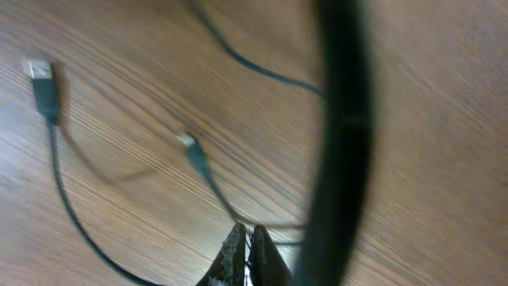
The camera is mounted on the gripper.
the metal connector seen at <37, 67> gripper-relative location:
left 16.8 cm, then up 4.1 cm, then forward 13.2 cm
